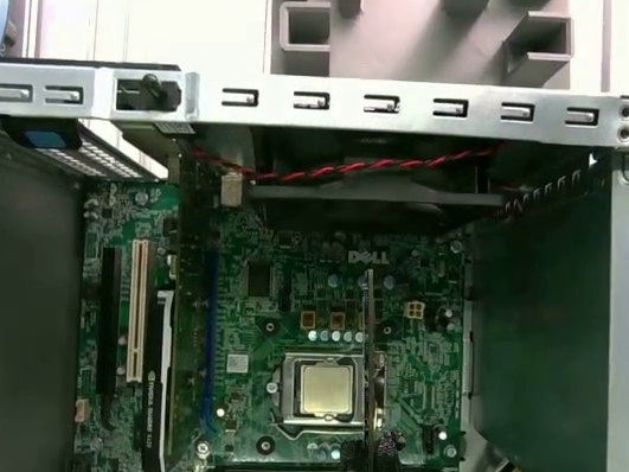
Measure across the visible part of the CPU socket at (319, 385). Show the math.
True span: about 4.6 cm
Opposite edges: (319, 353), (319, 427)
Apparent span = 427 - 353 = 74 px
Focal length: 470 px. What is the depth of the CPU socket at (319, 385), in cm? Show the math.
Distance = focal length * true span / apparent span = 470 * 4.6 / 74 = 29.2 cm
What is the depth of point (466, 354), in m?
0.312
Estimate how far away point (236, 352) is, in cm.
29.8
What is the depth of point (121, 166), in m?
0.260
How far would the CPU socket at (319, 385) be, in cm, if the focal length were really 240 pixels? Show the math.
Distance = focal length * true span / apparent span = 240 * 4.6 / 74 = 14.9 cm
